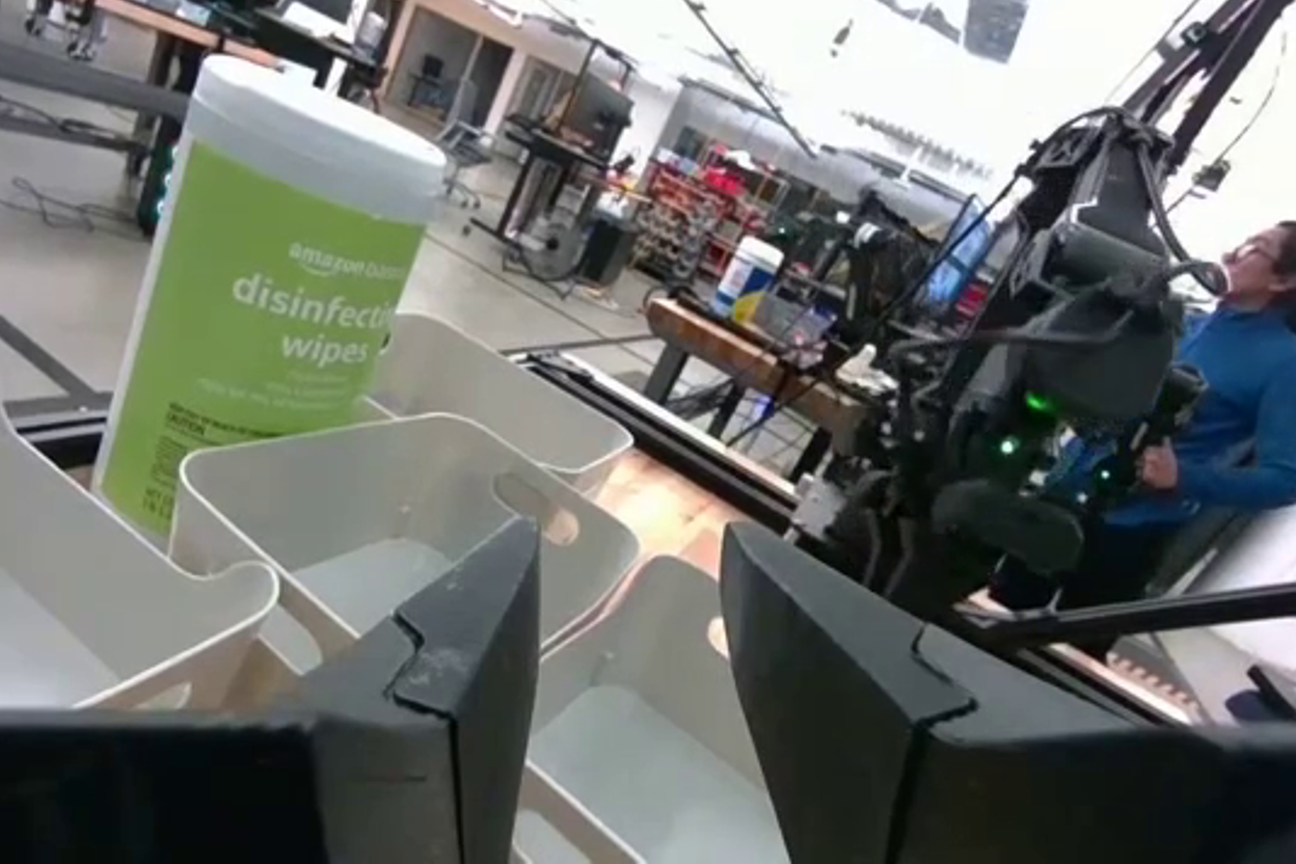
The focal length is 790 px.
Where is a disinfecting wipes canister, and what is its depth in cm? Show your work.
Location: (304, 180)
Opposite edges: (143, 282), (376, 350)
Apparent span = √((376 - 143)² + (350 - 282)²) = 243 px
Actual span ≈ 9.8 cm
Depth = focal length · actual span / apparent span = 790 · 9.8 / 243 = 31.9 cm
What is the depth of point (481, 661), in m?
0.067
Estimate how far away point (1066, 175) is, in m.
0.606
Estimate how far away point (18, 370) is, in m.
2.001
